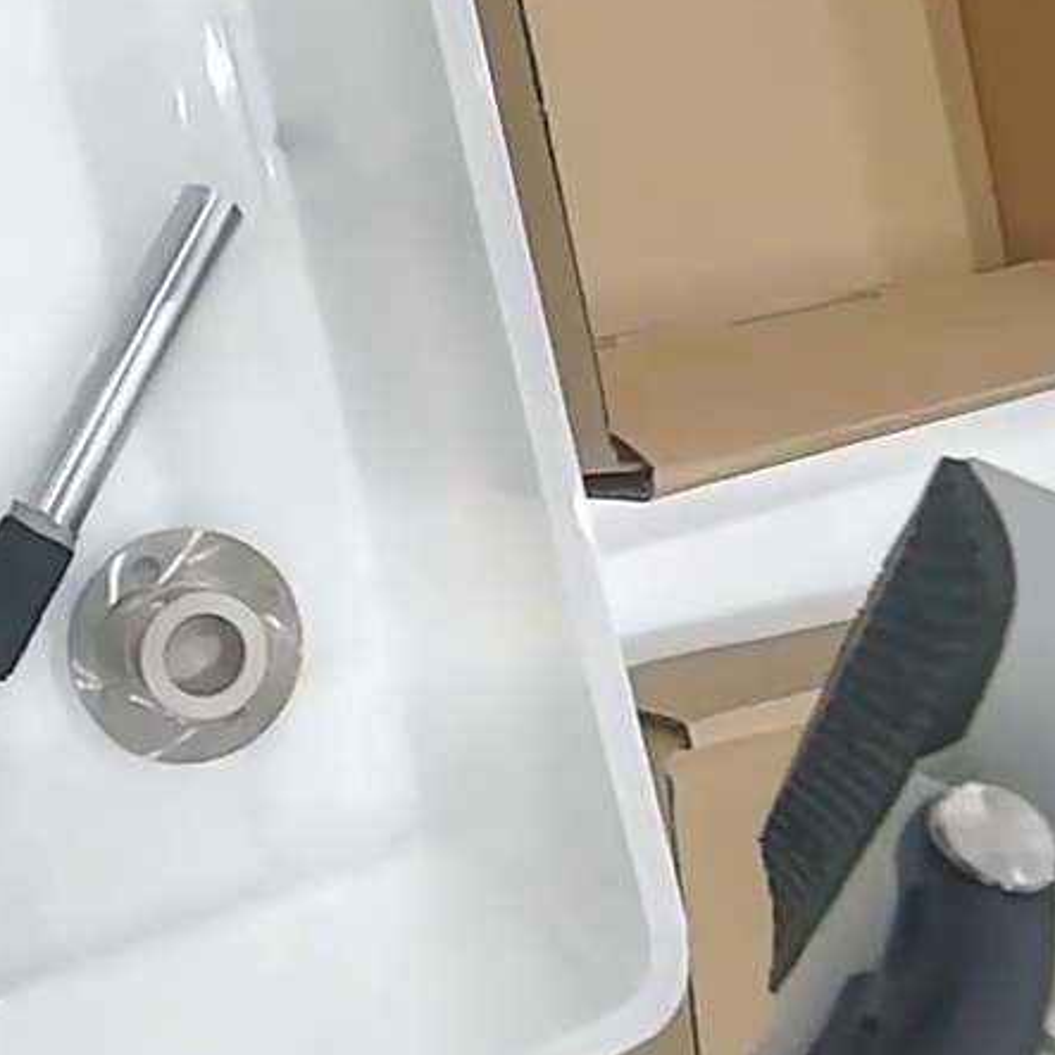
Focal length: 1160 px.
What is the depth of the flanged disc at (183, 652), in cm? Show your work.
Physical size: about 5.6 cm
Endpoints: (183, 527), (183, 765)
Size in the image = 765 - 527 = 238 px
Depth = focal length * physical size / size in the image = 1160 * 5.6 / 238 = 27.3 cm
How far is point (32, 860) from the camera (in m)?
0.27
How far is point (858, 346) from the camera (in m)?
0.32
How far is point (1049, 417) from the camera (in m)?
0.38
